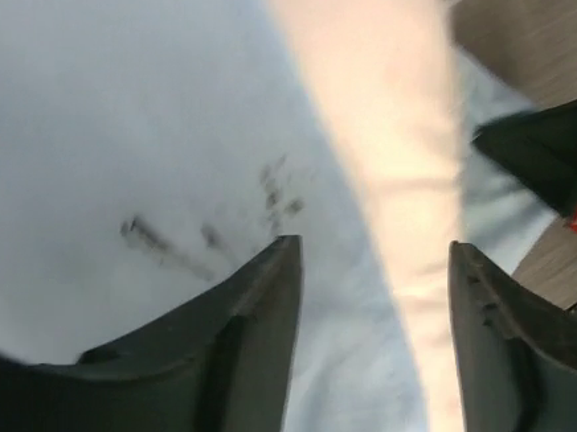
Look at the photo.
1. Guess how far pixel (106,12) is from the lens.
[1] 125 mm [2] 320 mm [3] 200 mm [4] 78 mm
2
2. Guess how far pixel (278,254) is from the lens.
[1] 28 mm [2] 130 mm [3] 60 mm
2
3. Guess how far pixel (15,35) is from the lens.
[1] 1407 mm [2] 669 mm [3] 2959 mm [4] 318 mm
4
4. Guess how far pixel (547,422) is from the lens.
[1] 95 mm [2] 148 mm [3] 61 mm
3
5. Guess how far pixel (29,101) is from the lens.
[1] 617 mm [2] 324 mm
2
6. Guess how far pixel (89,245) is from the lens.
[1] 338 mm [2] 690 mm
1
